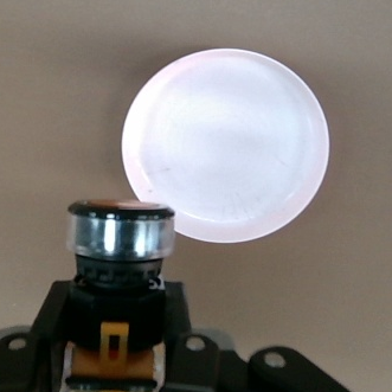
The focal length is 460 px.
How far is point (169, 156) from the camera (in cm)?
43.5
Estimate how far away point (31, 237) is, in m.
0.49
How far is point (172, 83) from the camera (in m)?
0.41
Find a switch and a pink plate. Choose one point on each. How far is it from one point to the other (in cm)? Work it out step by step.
Switch: pixel (120, 267), depth: about 13.7 cm
Pink plate: pixel (225, 145), depth: about 42.4 cm
Gap in the image plane: about 8.6 cm
Depth gap = 42.4 - 13.7 = 28.7 cm
Distance = sqrt(gap in the image plane^2 + depth gap^2) = sqrt(8.6^2 + 28.7^2) = 30.0 cm
